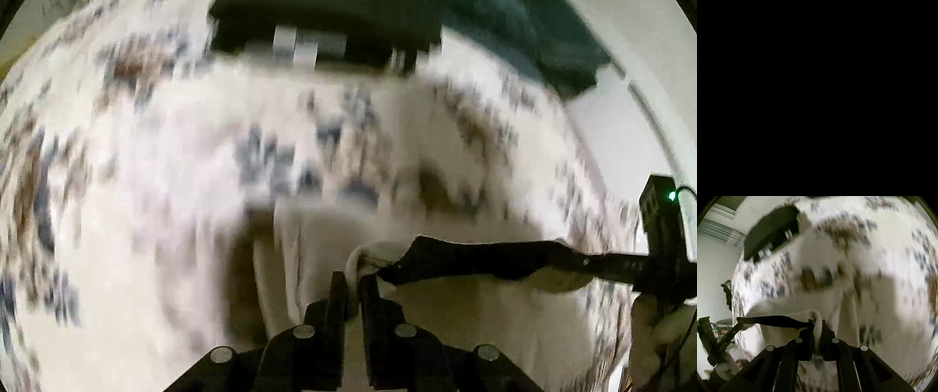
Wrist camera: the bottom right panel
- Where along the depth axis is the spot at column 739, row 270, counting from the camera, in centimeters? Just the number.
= 38.8
